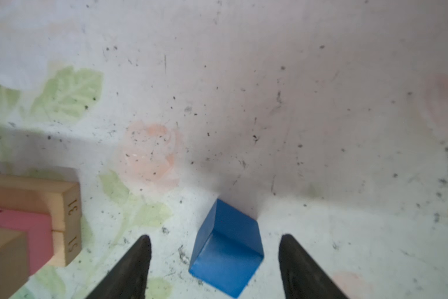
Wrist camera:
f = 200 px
side offset the dark blue cube at [227, 254]: Right: 0.7 centimeters.
